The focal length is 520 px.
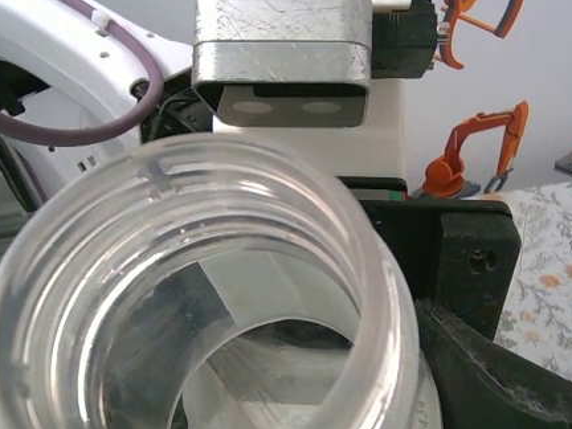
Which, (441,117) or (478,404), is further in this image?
(441,117)

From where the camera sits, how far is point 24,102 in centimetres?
42.3

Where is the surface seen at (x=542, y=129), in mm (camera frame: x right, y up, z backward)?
(395, 132, -785)

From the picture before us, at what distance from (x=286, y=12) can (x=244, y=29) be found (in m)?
0.010

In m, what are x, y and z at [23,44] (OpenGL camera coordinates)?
(-0.169, 0.109, -0.349)

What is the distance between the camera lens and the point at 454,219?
147 millimetres

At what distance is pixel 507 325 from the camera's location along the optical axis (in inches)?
22.33

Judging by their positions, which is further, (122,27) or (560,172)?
(560,172)

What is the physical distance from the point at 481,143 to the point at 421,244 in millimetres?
704

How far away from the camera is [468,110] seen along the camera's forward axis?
764 mm

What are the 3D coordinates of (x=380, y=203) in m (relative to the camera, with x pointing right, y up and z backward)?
(0.028, 0.003, -0.153)

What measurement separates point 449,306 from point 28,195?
77.3 cm

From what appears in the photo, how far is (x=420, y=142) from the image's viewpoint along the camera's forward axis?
793 millimetres

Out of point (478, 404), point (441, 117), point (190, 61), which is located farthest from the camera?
point (441, 117)

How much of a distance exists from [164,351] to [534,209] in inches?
28.26

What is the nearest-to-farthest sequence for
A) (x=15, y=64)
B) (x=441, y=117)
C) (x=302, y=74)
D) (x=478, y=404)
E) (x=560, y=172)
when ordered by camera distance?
(x=478, y=404) → (x=302, y=74) → (x=15, y=64) → (x=441, y=117) → (x=560, y=172)

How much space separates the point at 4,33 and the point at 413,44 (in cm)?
32.1

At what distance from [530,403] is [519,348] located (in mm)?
529

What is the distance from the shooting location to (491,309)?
14.7 centimetres

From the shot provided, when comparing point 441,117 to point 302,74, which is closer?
point 302,74

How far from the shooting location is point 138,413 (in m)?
0.093

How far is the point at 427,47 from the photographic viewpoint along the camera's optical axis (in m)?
0.124

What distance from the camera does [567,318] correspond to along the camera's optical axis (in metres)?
0.558
